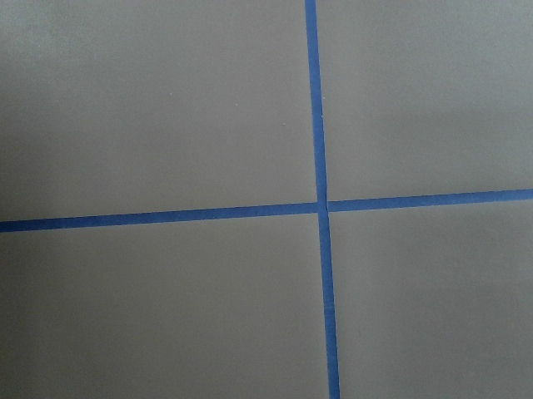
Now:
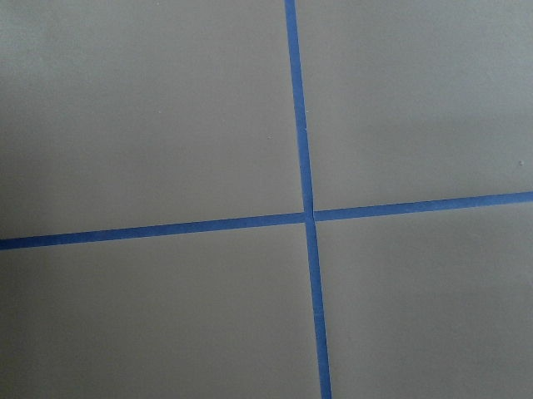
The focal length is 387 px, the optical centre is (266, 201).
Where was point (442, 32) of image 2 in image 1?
[465, 20]
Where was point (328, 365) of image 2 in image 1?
[337, 360]
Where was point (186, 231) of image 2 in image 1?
[194, 218]
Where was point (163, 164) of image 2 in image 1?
[173, 148]
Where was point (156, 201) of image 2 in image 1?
[165, 186]
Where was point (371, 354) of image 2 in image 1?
[382, 350]
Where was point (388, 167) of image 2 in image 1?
[405, 158]
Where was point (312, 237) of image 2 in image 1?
[325, 228]
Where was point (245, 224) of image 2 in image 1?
[256, 213]
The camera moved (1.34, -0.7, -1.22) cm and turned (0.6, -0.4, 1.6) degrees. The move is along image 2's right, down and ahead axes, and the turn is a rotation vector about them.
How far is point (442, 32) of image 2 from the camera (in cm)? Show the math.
Same point in image 1: (465, 20)
Lens distortion: small
Corrected for the turn = (465, 20) rotated by (-0.6, 0.4, -1.6) degrees = (462, 19)
Shift in x = 462 - 442 = 20 px
Pixels from centre = 462 - 266 = 196 px
Depth = (focal length * move right - pixels from centre * move ahead) / shift = (387 * 1.34 - 196 * (-1.22)) / 20 = (518.58 - (-239.12)) / 20 = 757.7 / 20 = 37.9 cm
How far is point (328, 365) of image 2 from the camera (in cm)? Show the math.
Same point in image 1: (337, 360)
Lens distortion: small
Corrected for the turn = (337, 360) rotated by (-0.6, 0.4, -1.6) degrees = (345, 363)
Shift in x = 345 - 328 = 17 px
Pixels from centre = 345 - 266 = 79 px
Depth = (focal length * move right - pixels from centre * move ahead) / shift = (387 * 1.34 - 79 * (-1.22)) / 17 = (518.58 - (-96.38)) / 17 = 614.96 / 17 = 36.2 cm
